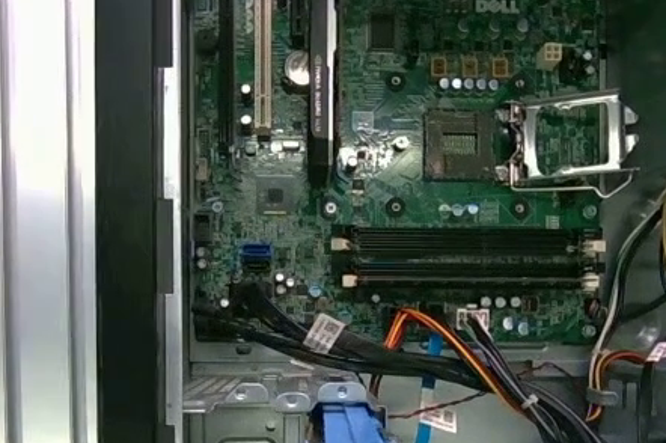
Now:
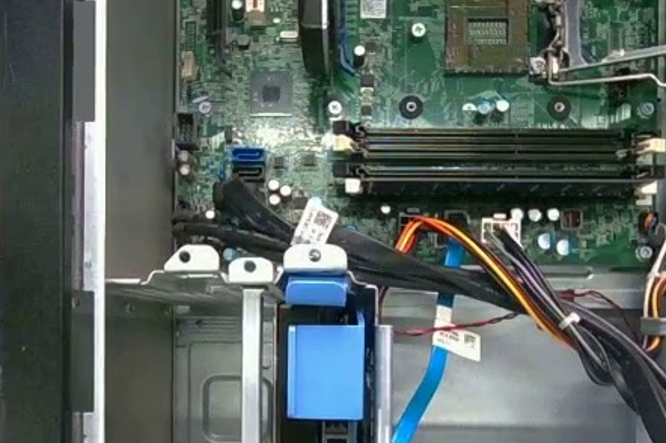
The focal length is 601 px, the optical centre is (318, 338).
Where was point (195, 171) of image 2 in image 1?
[209, 262]
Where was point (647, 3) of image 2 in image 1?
[590, 122]
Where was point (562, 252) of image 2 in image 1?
[523, 331]
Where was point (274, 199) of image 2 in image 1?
[281, 289]
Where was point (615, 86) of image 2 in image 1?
[565, 193]
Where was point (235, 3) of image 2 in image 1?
[245, 119]
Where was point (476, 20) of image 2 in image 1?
[450, 134]
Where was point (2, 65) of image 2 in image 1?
[103, 255]
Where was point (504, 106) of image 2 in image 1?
[473, 209]
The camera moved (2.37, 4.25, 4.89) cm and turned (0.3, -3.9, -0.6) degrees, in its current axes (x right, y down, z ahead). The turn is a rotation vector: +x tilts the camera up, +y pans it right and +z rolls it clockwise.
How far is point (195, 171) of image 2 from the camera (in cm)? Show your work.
In image 1: (209, 262)
Lens distortion: small
Corrected for the turn = (209, 262) rotated by (-0.3, 3.9, 0.6) degrees = (252, 265)
Disparity in y = 265 - 171 = 94 px
Pixels from centre = 265 - 338 = -73 px
Depth = (focal length * move down - pixels from centre * move ahead) / disparity = (601 * 4.25 - (-73) * 4.89) / 94 = (2554.25 - (-356.97)) / 94 = 2911.22 / 94 = 31.0 cm
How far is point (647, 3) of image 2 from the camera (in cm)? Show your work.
In image 1: (590, 122)
Lens distortion: small
Corrected for the turn = (590, 122) rotated by (-0.3, 3.9, 0.6) degrees = (643, 121)
Disparity in y = 121 - 3 = 118 px
Pixels from centre = 121 - 338 = -217 px
Depth = (focal length * move down - pixels from centre * move ahead) / disparity = (601 * 4.25 - (-217) * 4.89) / 118 = (2554.25 - (-1061.13)) / 118 = 3615.38 / 118 = 30.6 cm
